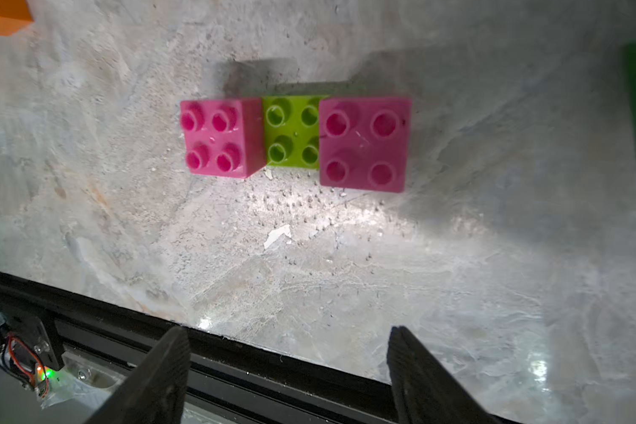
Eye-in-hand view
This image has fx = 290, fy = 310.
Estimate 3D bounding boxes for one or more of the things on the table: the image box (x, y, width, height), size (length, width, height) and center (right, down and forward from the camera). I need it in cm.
pink toy brick: [180, 98, 86, 80], [3.5, 3.1, 2.9], [-4.2, -3.6, 13.1] cm

